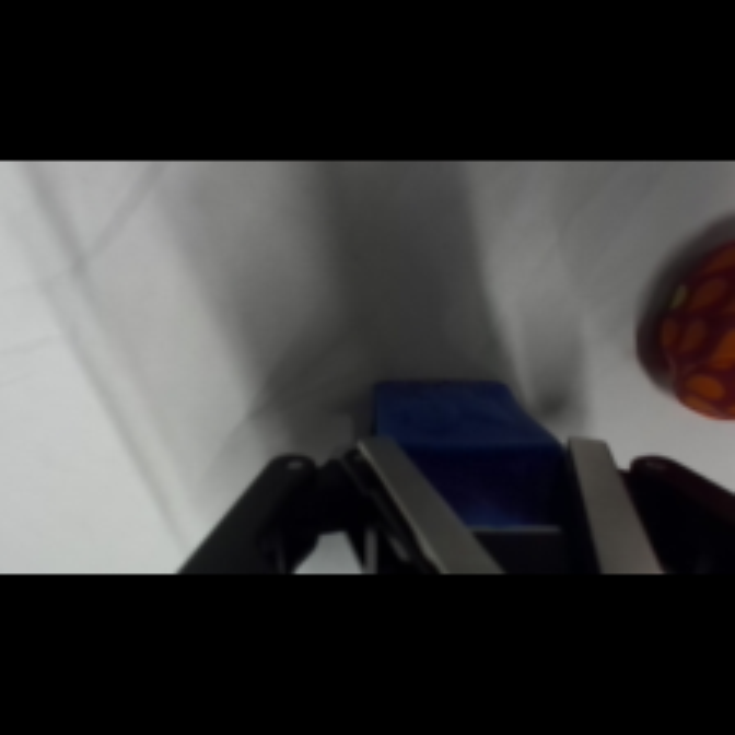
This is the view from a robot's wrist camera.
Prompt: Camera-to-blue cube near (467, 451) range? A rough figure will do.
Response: The camera is separated from the blue cube near (467, 451) by 115 millimetres.

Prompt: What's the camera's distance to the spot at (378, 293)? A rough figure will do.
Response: The spot at (378, 293) has a depth from the camera of 155 millimetres.

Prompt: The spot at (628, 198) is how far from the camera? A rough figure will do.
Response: As far as I can tell, the spot at (628, 198) is 145 millimetres from the camera.

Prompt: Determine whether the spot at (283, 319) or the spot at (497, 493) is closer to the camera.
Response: When the spot at (283, 319) and the spot at (497, 493) are compared by distance to the camera, the closer is the spot at (497, 493).

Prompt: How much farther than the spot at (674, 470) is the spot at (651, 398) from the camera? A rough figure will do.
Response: How much farther the spot at (651, 398) is than the spot at (674, 470) from the camera: 65 millimetres.

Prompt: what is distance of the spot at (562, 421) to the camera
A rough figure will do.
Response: Looking through the camera, the spot at (562, 421) is about 172 millimetres away.

